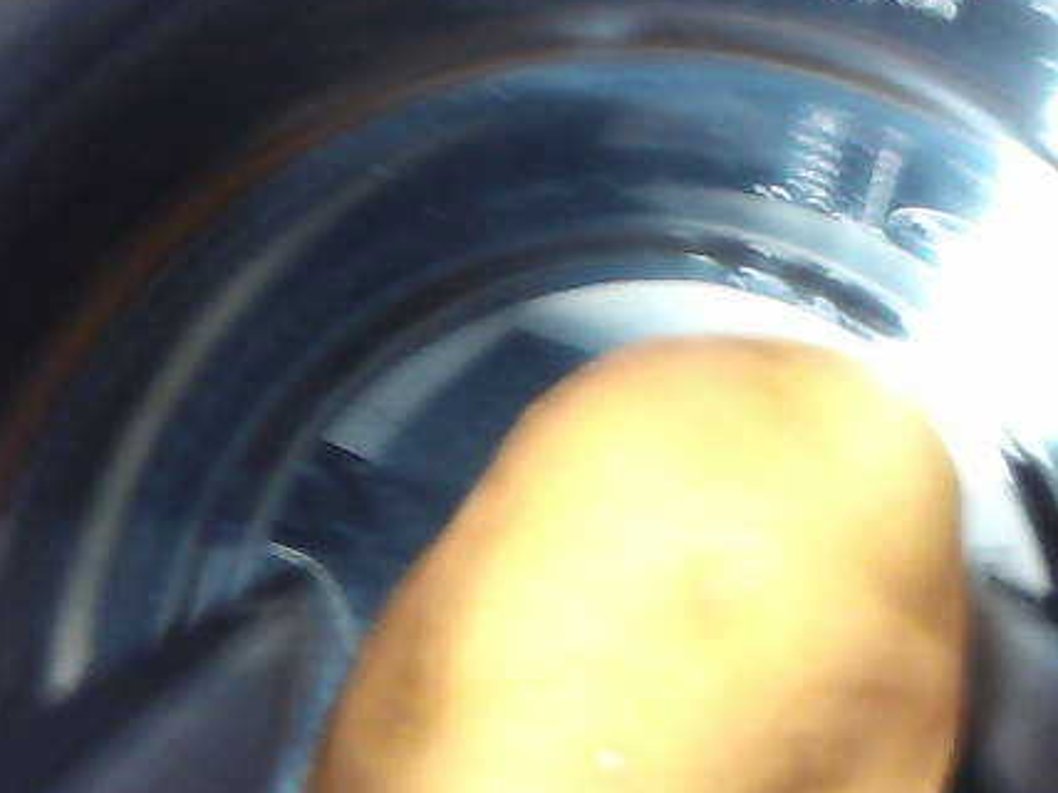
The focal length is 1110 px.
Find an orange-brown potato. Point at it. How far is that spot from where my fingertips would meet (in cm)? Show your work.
Where the fingertips would meet: pixel (643, 593), depth ≈ 13.4 cm
Orange-brown potato: pixel (670, 652), depth ≈ 9.3 cm
Forward = object depth − fingertip depth = 9.3 − 13.4 = -4.1 cm
Right of the fingertips ≈ 0.2 cm
Down from the fingertips ≈ -0.3 cm
Straight-line distance = √(forward² + right² + down²) = √((-4.1)² + 0.2² + (-0.3)²) = 4.1 cm
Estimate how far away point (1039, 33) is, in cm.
12.2
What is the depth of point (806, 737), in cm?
9.4
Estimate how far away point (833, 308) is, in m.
0.166
